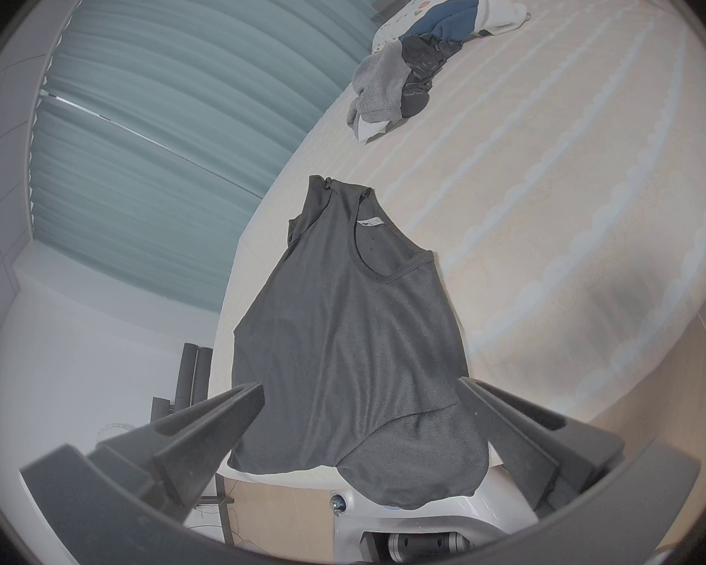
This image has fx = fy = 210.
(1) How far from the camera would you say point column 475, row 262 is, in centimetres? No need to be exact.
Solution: 17 cm.
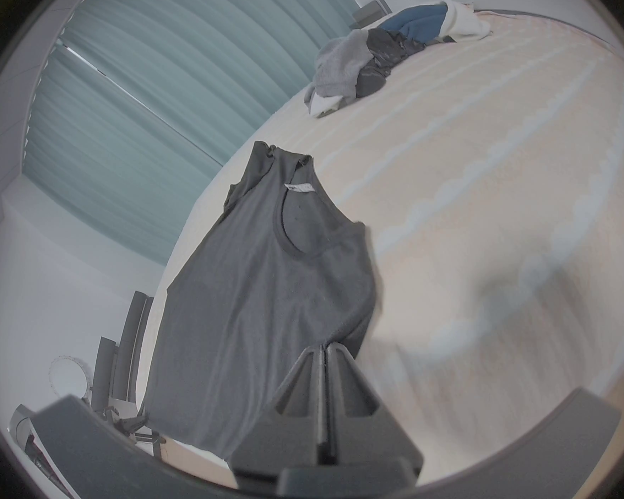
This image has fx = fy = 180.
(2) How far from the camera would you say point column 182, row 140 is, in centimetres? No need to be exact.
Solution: 120 cm.
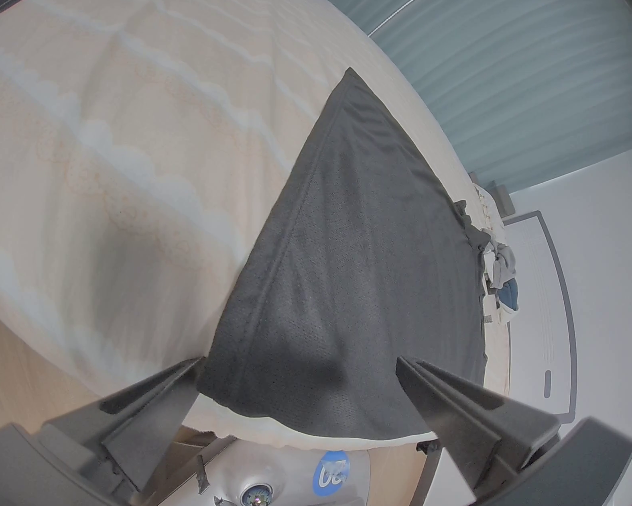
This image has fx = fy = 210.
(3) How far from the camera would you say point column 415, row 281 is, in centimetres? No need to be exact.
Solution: 20 cm.
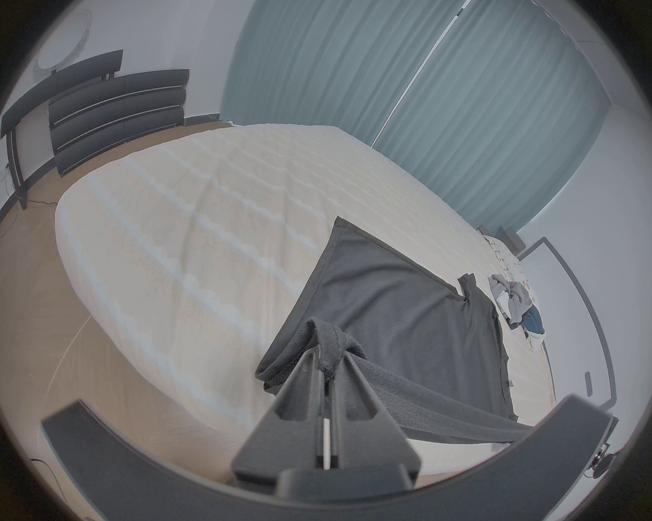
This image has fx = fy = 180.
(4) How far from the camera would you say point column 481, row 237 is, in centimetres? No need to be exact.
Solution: 112 cm.
